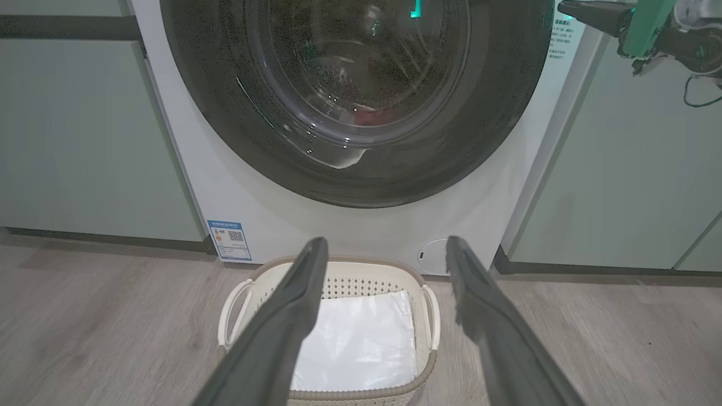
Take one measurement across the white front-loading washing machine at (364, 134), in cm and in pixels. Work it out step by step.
True span ~ 61.1 cm
Edges: (172, 134), (543, 134)
Span in the image = 543 - 172 = 371 px
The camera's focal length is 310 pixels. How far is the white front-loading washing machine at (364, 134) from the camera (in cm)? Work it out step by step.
Distance = focal length * true span / span in the image = 310 * 61.1 / 371 = 51.1 cm
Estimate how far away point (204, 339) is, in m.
0.572
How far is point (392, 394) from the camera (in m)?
0.375
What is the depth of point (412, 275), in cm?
54.5
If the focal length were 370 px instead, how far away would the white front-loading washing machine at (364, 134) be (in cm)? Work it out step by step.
Distance = focal length * true span / span in the image = 370 * 61.1 / 371 = 60.9 cm
